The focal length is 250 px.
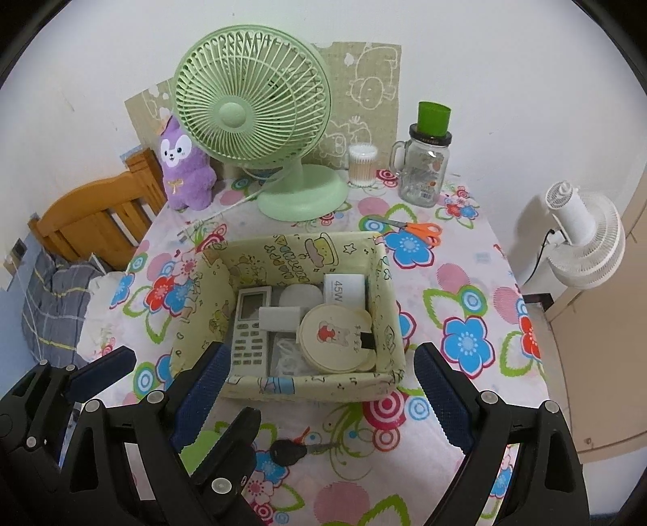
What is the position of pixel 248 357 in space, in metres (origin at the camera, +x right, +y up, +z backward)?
(-0.080, -0.088, -0.254)

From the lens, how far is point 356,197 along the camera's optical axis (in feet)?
1.468

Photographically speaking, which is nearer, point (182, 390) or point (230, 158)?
point (182, 390)

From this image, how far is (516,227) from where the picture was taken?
0.611m

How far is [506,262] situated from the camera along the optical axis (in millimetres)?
333

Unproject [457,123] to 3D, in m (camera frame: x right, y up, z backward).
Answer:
(0.290, 0.330, -0.401)

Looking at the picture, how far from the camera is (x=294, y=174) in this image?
41.2 cm

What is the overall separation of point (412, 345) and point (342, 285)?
0.111 meters

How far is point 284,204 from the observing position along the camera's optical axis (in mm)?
424

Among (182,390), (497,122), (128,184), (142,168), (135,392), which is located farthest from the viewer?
(128,184)

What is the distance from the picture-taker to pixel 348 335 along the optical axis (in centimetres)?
23.8

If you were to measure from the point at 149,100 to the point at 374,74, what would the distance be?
0.480 meters

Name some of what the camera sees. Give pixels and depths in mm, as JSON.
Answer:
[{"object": "flowered table", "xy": [465, 283], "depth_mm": 318}, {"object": "swab pot", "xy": [362, 164], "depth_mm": 426}, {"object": "purple plush", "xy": [184, 170], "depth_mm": 407}, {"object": "bear", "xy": [338, 336], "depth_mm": 235}, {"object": "white remote", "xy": [251, 328], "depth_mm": 276}, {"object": "black-headed key", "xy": [287, 451], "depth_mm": 212}]

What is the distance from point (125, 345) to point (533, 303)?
1667 millimetres

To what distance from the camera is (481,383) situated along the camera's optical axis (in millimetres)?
234

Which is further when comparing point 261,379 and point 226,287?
point 226,287

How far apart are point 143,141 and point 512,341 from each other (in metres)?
0.828

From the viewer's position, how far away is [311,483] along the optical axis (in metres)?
0.192
